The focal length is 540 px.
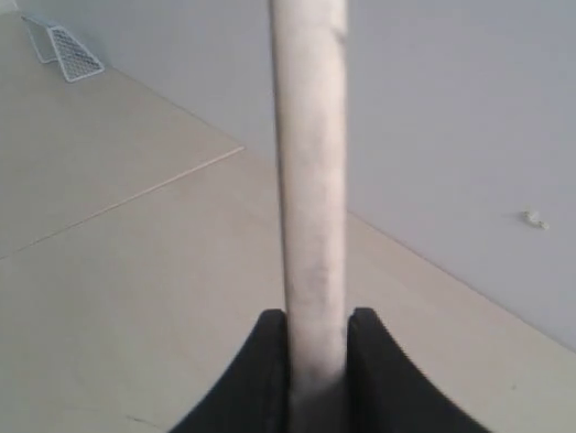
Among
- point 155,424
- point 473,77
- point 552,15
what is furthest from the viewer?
point 155,424

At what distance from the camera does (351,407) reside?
10.5 cm

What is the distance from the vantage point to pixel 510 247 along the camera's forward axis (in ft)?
1.696

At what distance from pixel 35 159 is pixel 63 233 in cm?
25.6

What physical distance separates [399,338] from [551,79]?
29.1 centimetres

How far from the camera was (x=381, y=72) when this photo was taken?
54.2cm

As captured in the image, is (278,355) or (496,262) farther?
(496,262)

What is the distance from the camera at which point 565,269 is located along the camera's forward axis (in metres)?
0.473

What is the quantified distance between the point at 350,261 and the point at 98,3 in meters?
0.831

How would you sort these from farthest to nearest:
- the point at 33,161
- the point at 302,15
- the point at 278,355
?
the point at 33,161 > the point at 278,355 > the point at 302,15

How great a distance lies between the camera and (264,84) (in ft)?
2.465

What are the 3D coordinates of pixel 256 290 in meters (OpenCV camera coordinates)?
(-0.037, 0.086, 0.640)

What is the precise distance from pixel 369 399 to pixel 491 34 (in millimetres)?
400

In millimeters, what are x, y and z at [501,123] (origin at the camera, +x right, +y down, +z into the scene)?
(181, -78, 452)

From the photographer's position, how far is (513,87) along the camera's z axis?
42.5 centimetres

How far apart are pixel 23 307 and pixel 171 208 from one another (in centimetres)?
22.7

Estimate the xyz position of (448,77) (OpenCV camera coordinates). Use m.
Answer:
(0.143, -0.123, 0.475)

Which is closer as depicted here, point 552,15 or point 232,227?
point 552,15

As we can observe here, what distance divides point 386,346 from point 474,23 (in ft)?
1.300

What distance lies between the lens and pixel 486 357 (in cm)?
52.9

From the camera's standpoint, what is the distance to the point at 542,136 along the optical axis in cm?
42.5

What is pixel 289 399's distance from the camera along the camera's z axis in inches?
4.09
